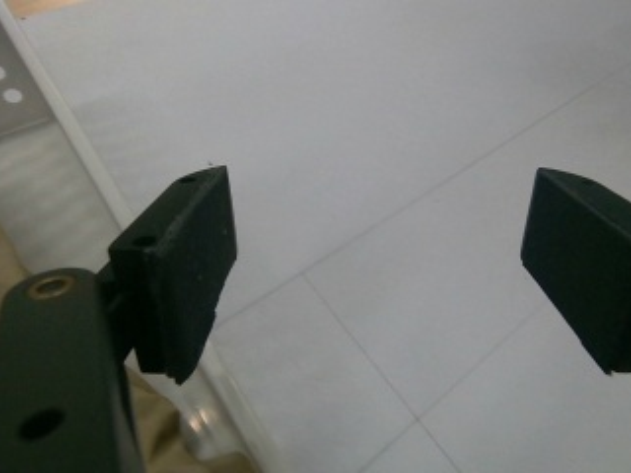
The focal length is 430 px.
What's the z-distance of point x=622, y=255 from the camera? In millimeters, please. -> 73 mm
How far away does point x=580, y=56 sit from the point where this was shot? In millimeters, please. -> 338 mm
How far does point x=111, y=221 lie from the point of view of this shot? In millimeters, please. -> 239 mm
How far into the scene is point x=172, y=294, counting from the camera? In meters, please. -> 0.079 m
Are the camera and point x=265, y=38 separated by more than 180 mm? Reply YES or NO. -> YES
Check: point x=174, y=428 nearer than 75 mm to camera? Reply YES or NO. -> NO
